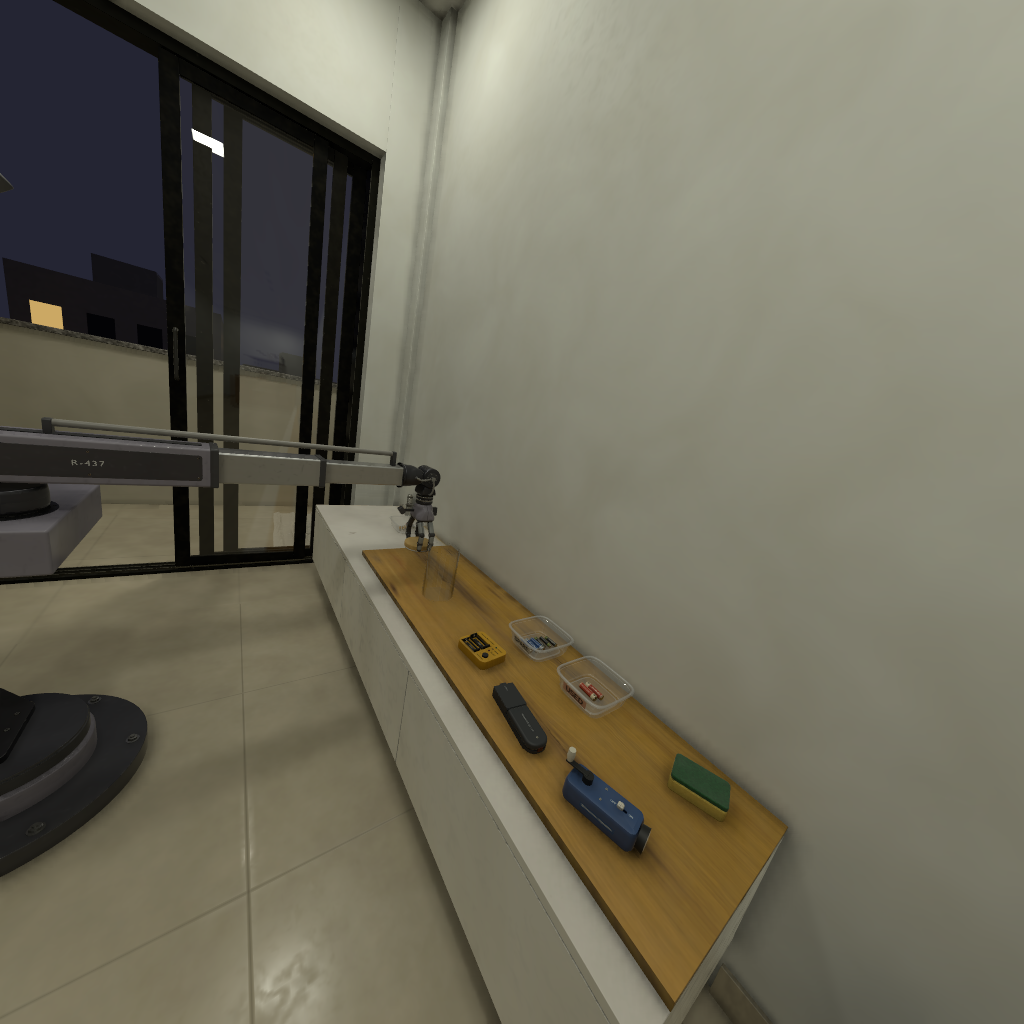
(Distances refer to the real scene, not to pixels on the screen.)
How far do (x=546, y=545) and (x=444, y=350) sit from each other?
1.109 metres

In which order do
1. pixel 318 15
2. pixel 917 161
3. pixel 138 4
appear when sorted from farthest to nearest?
pixel 318 15 → pixel 138 4 → pixel 917 161

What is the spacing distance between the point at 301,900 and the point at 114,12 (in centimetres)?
268.2

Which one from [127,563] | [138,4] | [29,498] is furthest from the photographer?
[127,563]

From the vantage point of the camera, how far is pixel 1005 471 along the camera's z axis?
466mm

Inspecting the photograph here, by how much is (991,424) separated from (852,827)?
627 mm

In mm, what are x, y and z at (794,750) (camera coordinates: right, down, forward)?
(493, 417, 638)

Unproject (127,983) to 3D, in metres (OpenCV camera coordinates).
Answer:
(-0.648, 0.795, 0.616)

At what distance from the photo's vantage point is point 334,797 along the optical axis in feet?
3.134

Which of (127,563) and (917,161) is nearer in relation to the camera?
(917,161)

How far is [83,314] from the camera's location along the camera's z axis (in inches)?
886.32

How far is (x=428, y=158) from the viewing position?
177.9 centimetres

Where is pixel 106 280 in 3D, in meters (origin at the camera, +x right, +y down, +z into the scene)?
(-26.496, -15.127, 23.879)

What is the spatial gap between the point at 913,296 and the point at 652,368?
41.5cm

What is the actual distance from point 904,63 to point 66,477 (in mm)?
1585

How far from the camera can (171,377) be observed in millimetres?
1578

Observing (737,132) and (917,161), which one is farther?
(737,132)

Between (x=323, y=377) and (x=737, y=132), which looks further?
(x=323, y=377)

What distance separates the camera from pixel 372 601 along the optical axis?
1115 millimetres

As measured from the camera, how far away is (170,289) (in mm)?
1498

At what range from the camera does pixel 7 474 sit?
26.60 inches

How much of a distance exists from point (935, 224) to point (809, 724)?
0.778 metres

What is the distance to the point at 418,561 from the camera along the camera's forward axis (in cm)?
141.0
